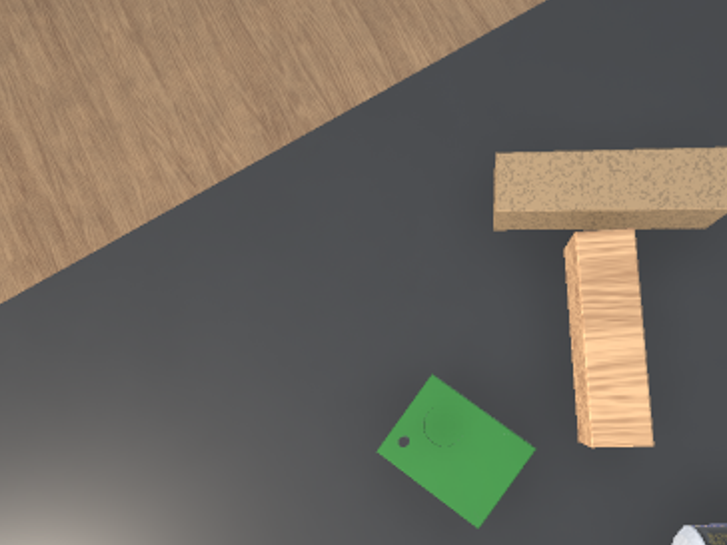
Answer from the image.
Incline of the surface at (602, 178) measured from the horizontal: 0 deg
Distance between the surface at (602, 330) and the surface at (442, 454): 0.106 m
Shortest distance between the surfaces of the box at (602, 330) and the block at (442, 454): 0.026 m
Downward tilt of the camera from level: 77 deg
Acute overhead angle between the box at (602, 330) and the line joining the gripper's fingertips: 87 deg
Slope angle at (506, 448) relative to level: 0 deg
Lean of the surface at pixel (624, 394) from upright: 90 deg
